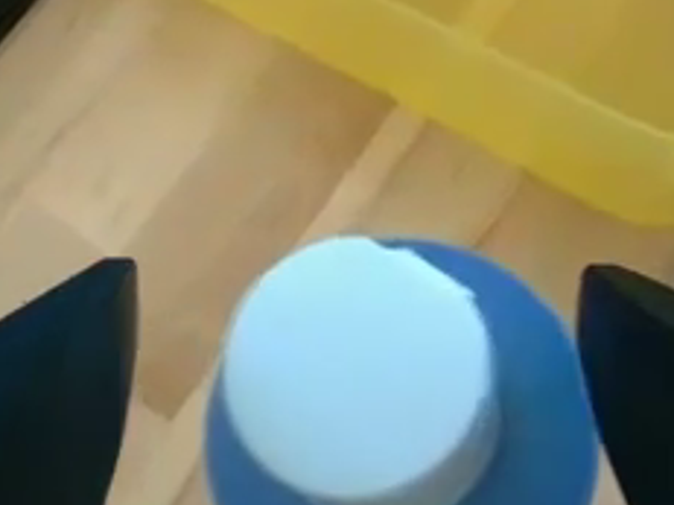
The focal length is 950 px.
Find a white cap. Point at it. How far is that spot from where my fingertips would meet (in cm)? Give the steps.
Where the fingertips would meet: pixel (356, 303), depth ≈ 11.0 cm
White cap: pixel (360, 401), depth ≈ 9.3 cm
Ahead = object depth − fingertip depth = 9.3 − 11.0 = -1.7 cm
Right of the fingertips ≈ -0.1 cm
Down from the fingertips ≈ 0.7 cm
Distance = √(ahead² + right² + down²) = √((-1.7)² + (-0.1)² + 0.7²) = 1.8 cm
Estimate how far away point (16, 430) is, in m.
0.070
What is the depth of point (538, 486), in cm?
10.9
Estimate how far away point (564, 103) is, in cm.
21.7
